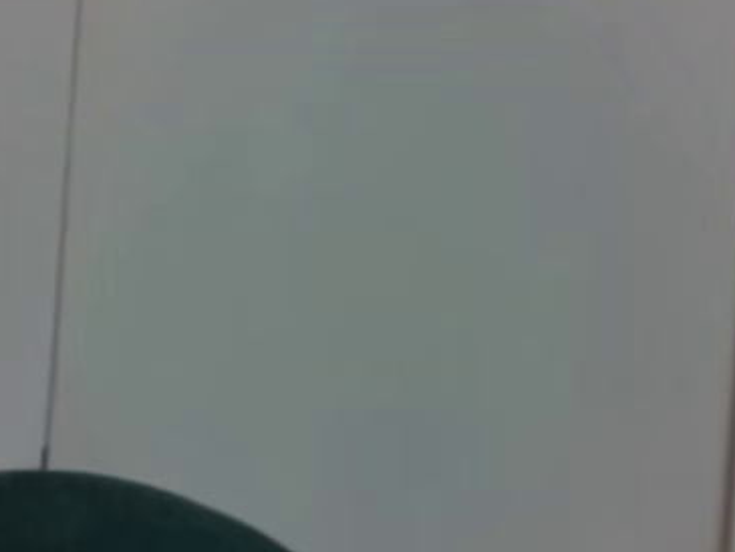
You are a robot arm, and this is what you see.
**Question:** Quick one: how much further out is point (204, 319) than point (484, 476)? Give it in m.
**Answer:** 0.106 meters

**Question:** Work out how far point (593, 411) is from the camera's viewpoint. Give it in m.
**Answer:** 0.452 meters

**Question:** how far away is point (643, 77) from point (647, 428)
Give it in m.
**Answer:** 0.127 meters

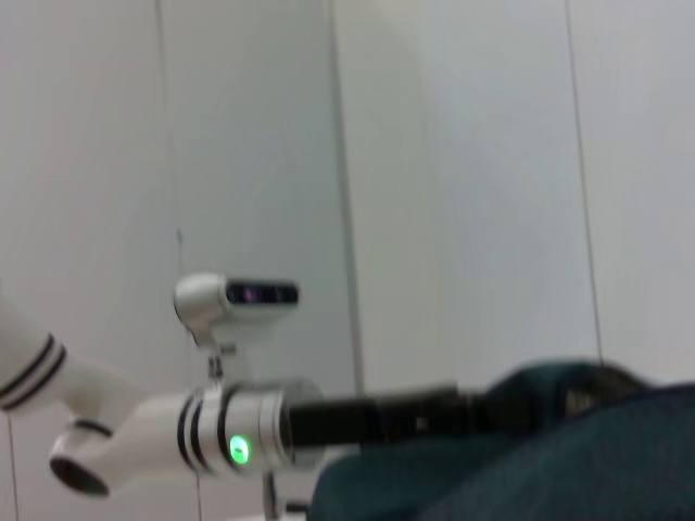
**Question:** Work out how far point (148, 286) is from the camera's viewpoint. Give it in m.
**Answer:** 1.349 meters

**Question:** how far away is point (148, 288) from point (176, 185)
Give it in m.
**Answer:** 0.220 meters

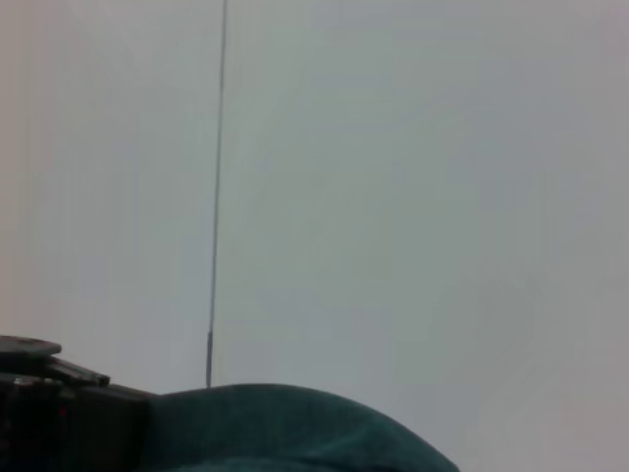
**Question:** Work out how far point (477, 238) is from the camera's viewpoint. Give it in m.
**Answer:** 0.481 meters

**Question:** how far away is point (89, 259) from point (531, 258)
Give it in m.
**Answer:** 0.491 meters

